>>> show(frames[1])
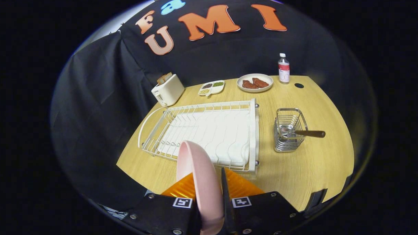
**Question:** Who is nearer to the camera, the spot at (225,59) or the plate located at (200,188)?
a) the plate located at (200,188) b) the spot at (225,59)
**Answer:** a

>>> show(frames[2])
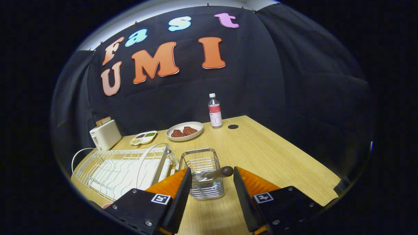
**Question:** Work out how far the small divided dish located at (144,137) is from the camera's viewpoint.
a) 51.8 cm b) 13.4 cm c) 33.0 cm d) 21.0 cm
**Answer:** a

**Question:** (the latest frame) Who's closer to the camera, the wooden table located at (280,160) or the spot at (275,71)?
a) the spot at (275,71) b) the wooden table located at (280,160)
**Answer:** b

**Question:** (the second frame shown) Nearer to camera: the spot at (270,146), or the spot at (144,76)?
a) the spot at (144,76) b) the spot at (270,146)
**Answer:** b

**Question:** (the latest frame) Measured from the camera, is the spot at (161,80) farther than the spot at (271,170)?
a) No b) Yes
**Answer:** b

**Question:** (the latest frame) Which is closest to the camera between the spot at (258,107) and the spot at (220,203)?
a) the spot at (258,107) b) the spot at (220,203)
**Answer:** b

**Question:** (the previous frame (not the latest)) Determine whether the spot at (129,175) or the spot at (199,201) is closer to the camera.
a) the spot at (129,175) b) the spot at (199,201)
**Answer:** b

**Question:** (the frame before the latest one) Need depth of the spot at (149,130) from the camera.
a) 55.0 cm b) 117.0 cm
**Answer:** a

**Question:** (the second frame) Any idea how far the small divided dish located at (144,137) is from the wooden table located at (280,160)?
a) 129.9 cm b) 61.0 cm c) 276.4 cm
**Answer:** b

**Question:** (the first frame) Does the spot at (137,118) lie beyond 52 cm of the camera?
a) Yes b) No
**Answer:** a

